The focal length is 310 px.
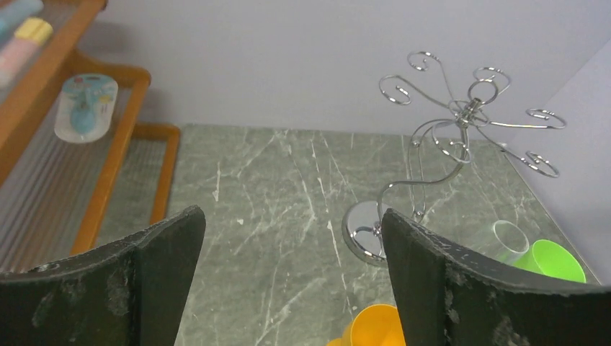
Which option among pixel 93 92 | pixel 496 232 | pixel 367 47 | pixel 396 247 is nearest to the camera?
pixel 396 247

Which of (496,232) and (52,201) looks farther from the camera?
(52,201)

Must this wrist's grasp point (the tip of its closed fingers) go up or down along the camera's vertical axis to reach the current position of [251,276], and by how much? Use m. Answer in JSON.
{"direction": "down", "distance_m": 0.157}

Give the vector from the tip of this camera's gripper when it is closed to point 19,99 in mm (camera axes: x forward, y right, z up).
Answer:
(160, -281, 94)

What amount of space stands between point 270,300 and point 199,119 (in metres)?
0.453

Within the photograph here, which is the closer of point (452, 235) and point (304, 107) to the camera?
point (452, 235)

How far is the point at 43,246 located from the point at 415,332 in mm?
567

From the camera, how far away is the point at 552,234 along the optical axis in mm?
750

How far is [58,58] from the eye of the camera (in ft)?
1.166

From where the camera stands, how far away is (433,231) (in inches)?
26.78

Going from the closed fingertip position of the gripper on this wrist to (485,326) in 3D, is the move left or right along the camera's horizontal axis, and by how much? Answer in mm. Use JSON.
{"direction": "right", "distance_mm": 44}

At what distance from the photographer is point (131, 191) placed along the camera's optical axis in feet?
1.898

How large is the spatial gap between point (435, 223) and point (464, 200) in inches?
4.89

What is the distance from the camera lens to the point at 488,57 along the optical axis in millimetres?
713

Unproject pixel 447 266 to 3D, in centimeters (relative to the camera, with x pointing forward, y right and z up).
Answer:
(8.0, 3.7, -2.4)

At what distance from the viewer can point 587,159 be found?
2.496ft

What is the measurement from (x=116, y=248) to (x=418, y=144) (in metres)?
0.832

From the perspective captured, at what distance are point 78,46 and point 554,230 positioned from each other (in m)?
1.122

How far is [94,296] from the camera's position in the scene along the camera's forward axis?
0.234 feet

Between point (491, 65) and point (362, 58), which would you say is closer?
point (362, 58)

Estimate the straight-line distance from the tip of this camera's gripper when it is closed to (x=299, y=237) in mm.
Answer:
463

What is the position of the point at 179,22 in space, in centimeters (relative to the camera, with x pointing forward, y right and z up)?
(56.9, -23.2, 28.1)

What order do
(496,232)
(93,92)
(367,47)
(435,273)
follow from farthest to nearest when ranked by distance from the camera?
(367,47), (93,92), (496,232), (435,273)

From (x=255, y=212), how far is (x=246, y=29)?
1.162 feet

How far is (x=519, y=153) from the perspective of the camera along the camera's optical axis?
941 mm

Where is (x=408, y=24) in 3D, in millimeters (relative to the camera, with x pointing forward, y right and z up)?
(628, 210, 305)

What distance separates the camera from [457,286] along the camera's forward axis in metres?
0.075
